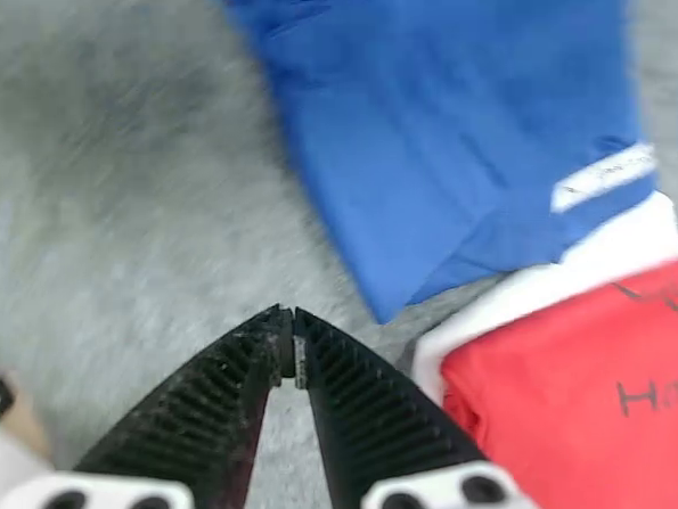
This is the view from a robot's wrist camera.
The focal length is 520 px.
What is the depth value of the spot at column 359, row 323? Use centimetres. Round it. Number only.
25

What is the depth value of the spot at column 210, row 178? Use centimetres. Round it. Number only.
21

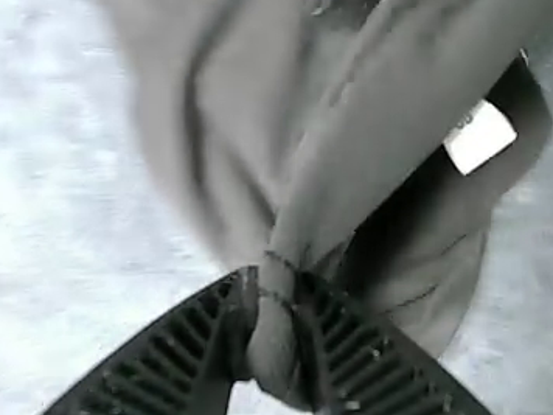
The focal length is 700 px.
What is the depth value of the spot at column 66, row 308? Use centimetres. Round it. Number only.
30

What is the depth value of the spot at column 483, row 350? Use centimetres. Round it. Number only.
28

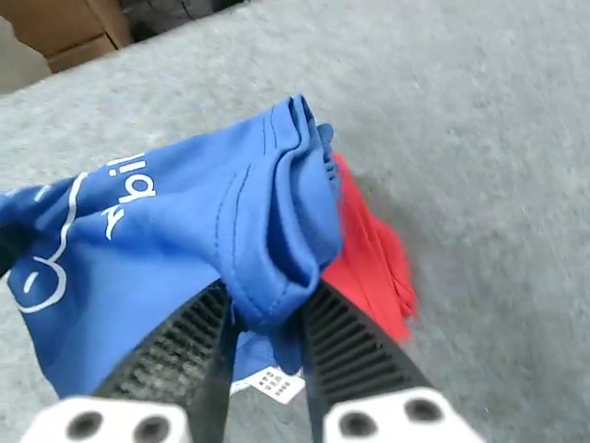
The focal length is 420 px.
What is the depth value of the spot at column 188, row 324? Use centimetres. Round it. Number only.
10

What is the depth value of the spot at column 494, row 366? Use centimetres. Round it. Number only.
27

